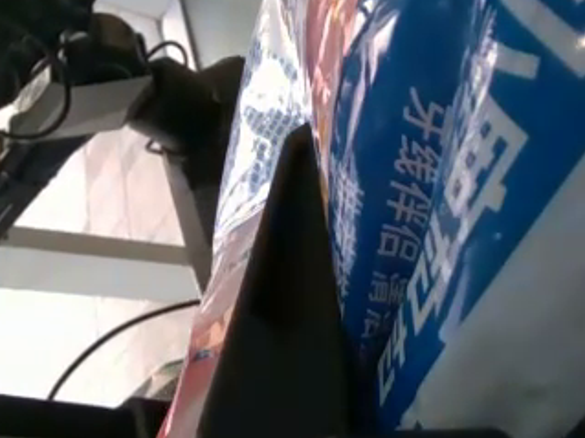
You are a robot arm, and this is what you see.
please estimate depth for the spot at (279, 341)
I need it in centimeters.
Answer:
About 8.0 centimeters
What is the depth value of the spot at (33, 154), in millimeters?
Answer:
About 528 millimeters
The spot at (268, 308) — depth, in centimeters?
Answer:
About 8.4 centimeters
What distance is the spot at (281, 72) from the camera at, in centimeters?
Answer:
About 12.4 centimeters
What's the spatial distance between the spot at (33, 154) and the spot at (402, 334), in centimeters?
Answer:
About 52.3 centimeters
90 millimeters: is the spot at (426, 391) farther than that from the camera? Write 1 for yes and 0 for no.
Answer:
0
